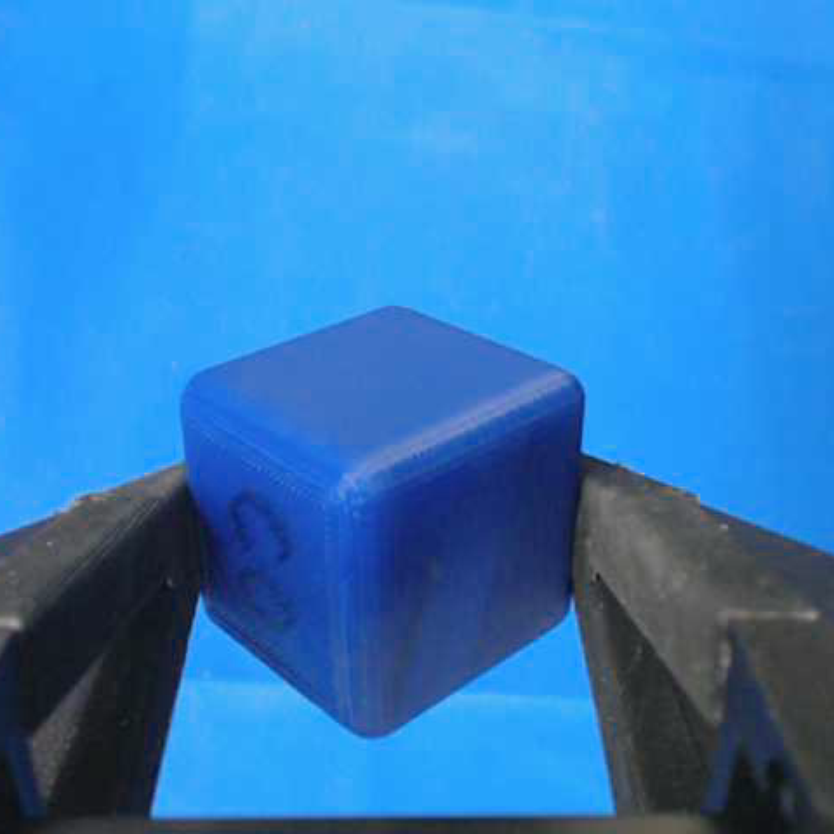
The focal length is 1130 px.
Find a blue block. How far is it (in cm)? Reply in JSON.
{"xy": [384, 459], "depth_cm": 12.3}
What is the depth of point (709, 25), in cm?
47.7
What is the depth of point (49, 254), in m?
0.419
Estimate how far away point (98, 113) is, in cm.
43.9
